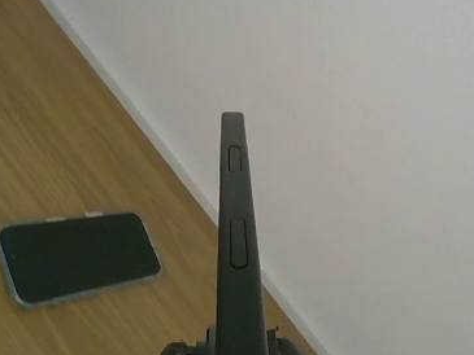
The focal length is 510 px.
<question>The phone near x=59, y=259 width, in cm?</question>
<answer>I'd say 7.1 cm.</answer>
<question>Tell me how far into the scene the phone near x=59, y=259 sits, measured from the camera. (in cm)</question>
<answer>About 43.0 cm.</answer>
